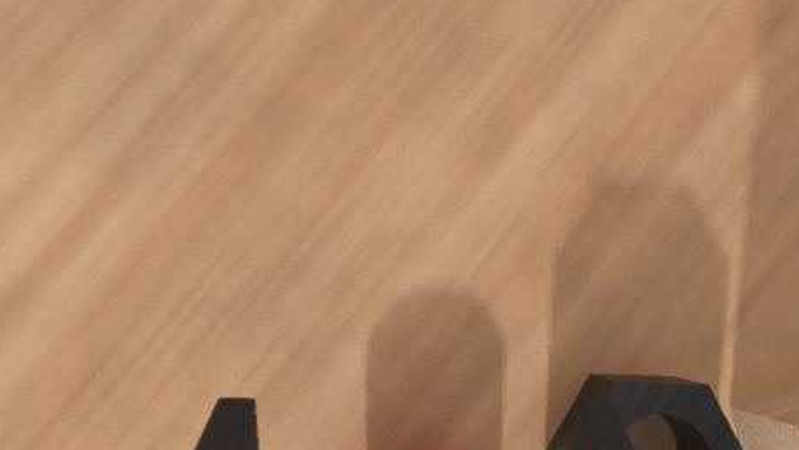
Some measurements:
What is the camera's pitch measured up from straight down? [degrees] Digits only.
7
